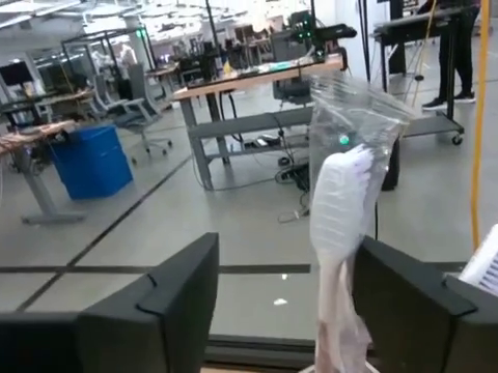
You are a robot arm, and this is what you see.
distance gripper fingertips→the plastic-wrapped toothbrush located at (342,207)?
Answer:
about 2.6cm
